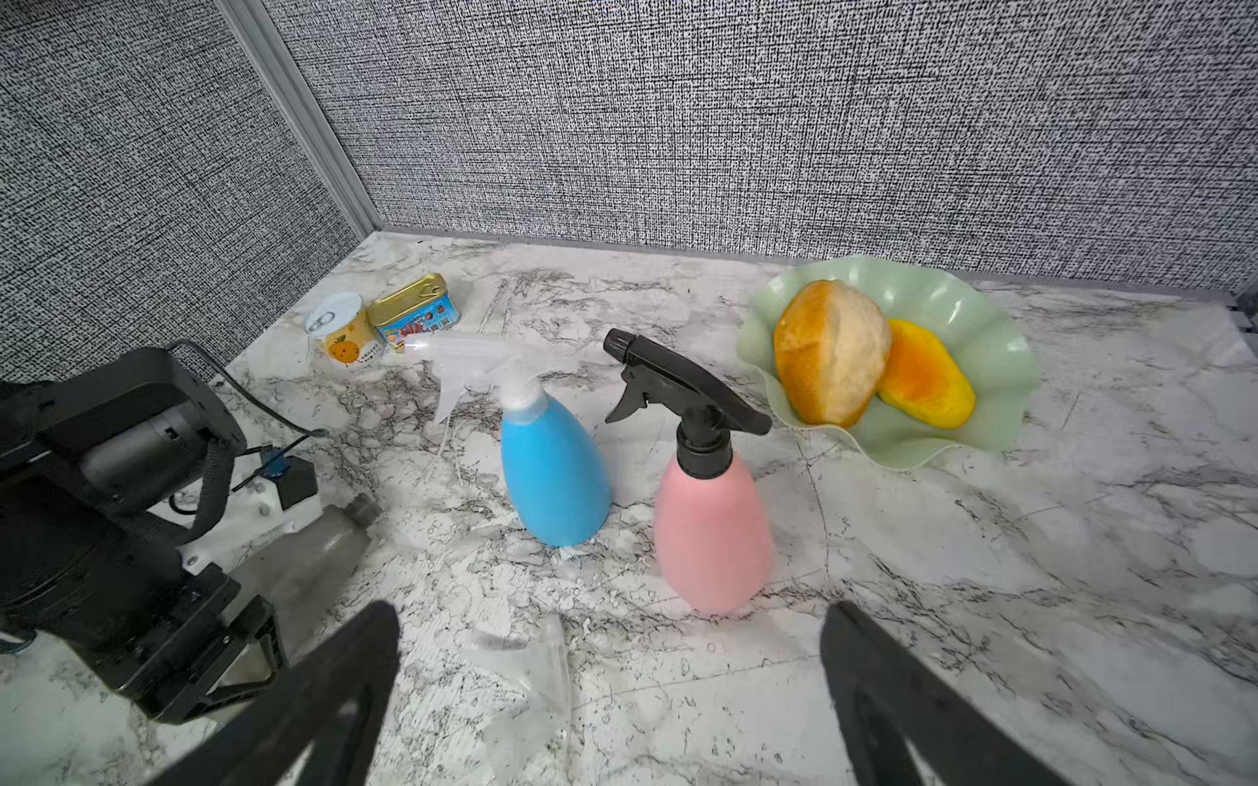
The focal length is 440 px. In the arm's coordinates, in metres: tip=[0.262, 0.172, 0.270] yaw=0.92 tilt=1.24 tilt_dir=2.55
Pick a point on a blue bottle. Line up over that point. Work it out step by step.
Blue bottle: pixel (552, 462)
Where the gripper would land: (683, 772)
Offset right in the picture ≈ -0.072 m
Offset up in the picture ≈ 0.152 m
Picture right, in the arm's axes = (cos(yaw), sin(yaw)) = (cos(0.92), sin(0.92)) = (0.606, 0.796)
Picture up, in the arm's axes = (-sin(yaw), cos(yaw)) = (-0.796, 0.606)
Move = offset right · picture right + offset up · picture up = -0.072 · (0.606, 0.796) + 0.152 · (-0.796, 0.606) = (-0.165, 0.035) m
Target = tip + move = (0.262, 0.172) + (-0.165, 0.035) = (0.097, 0.207) m
Distance to move = √((-0.165)² + 0.035²) = 0.169 m
Lined up before moving (within 0.02 m)? 0.169 ≥ 0.02, so no
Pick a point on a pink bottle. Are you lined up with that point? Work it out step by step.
Pink bottle: pixel (714, 542)
Where the gripper would land: (683, 772)
Offset right in the picture ≈ 0.034 m
Offset up in the picture ≈ 0.095 m
Picture right, in the arm's axes = (cos(yaw), sin(yaw)) = (cos(0.92), sin(0.92)) = (0.606, 0.796)
Picture up, in the arm's axes = (-sin(yaw), cos(yaw)) = (-0.796, 0.606)
Move = offset right · picture right + offset up · picture up = 0.034 · (0.606, 0.796) + 0.095 · (-0.796, 0.606) = (-0.055, 0.085) m
Target = tip + move = (0.262, 0.172) + (-0.055, 0.085) = (0.207, 0.257) m
Distance to move = √((-0.055)² + 0.085²) = 0.101 m
Lined up (within 0.02 m)? 0.101 ≥ 0.02, so no
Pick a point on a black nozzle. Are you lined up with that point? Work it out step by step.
Black nozzle: pixel (661, 378)
Where the gripper would land: (683, 772)
Offset right in the picture ≈ 0.014 m (as if seen from straight overhead; perspective puts the point's pixel left of the landing spot)
Offset up in the picture ≈ 0.137 m
Picture right, in the arm's axes = (cos(yaw), sin(yaw)) = (cos(0.92), sin(0.92)) = (0.606, 0.796)
Picture up, in the arm's axes = (-sin(yaw), cos(yaw)) = (-0.796, 0.606)
Move = offset right · picture right + offset up · picture up = 0.014 · (0.606, 0.796) + 0.137 · (-0.796, 0.606) = (-0.101, 0.094) m
Target = tip + move = (0.262, 0.172) + (-0.101, 0.094) = (0.161, 0.266) m
Distance to move = √((-0.101)² + 0.094²) = 0.138 m
Lined up (within 0.02 m)? 0.138 ≥ 0.02, so no
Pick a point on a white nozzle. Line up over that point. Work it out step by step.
White nozzle: pixel (500, 361)
Where the gripper would land: (683, 772)
Offset right in the picture ≈ -0.085 m
Offset up in the picture ≈ 0.169 m
Picture right, in the arm's axes = (cos(yaw), sin(yaw)) = (cos(0.92), sin(0.92)) = (0.606, 0.796)
Picture up, in the arm's axes = (-sin(yaw), cos(yaw)) = (-0.796, 0.606)
Move = offset right · picture right + offset up · picture up = -0.085 · (0.606, 0.796) + 0.169 · (-0.796, 0.606) = (-0.186, 0.035) m
Target = tip + move = (0.262, 0.172) + (-0.186, 0.035) = (0.076, 0.207) m
Distance to move = √((-0.186)² + 0.035²) = 0.189 m
Lined up before moving (within 0.02 m)? 0.189 ≥ 0.02, so no
